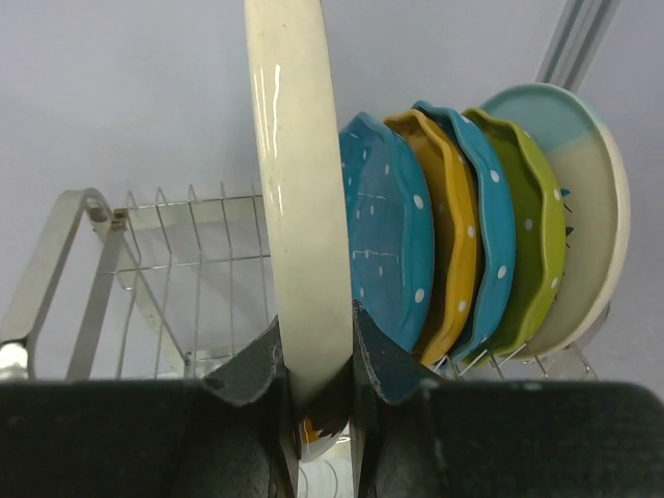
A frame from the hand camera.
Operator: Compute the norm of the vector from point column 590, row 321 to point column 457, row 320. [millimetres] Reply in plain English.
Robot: Looks like 84 millimetres.
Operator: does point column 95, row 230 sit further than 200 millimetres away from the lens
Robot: Yes.
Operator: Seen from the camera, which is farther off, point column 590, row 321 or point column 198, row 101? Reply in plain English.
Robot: Looks like point column 198, row 101.
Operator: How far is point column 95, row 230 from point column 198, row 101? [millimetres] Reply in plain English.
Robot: That's roughly 158 millimetres.
